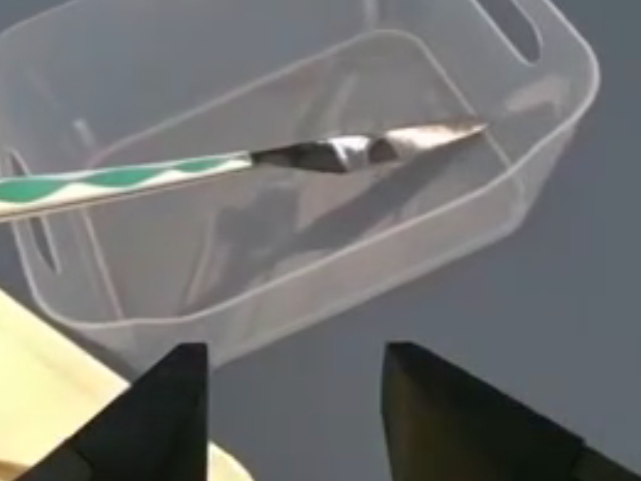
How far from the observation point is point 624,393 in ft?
0.97

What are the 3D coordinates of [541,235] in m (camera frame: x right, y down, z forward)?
(0.085, -0.002, 0.326)

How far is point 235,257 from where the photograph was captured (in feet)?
1.09

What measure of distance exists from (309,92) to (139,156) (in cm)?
8.4

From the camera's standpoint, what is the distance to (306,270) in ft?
0.88

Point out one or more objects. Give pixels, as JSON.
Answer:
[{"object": "clear tub", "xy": [284, 104]}]

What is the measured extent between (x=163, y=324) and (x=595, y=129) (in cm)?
20.2

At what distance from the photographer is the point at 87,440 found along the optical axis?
0.07m

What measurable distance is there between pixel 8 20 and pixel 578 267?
31.1 cm

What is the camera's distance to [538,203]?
0.33m

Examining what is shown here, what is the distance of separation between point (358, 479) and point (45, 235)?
15.1cm

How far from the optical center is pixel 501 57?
32.2 cm

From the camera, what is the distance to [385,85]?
14.48 inches

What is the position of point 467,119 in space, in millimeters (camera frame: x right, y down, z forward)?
(62, -52, 355)

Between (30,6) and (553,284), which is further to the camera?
(30,6)

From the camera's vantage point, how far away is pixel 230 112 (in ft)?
1.21

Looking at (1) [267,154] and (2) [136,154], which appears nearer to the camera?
(1) [267,154]

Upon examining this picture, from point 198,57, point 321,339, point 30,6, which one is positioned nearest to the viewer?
point 321,339
